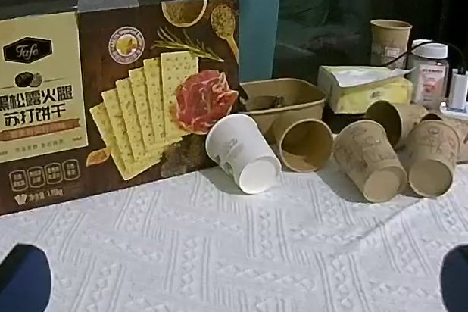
(1) Moving the cracker box @ (95, 79) the greatest distance sideways to touch a side border, which border, left or right, would it touch?
(A) left
(B) right
Solution: B
(2) If the left arm grips the cracker box @ (95, 79) across its width and the right arm grips the white paper cup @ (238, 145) the same way, which arm's gripper is open narrower, right arm or left arm?
(A) right arm
(B) left arm
Solution: A
(3) Would a positive result for the width of the white paper cup minus the width of the cracker box @ (95, 79) indicate a calculation mistake?
(A) no
(B) yes
Solution: B
(4) If the robot turns its camera a little to the left, does the cracker box @ (95, 79) move toward the middle of the view?
(A) no
(B) yes
Solution: B
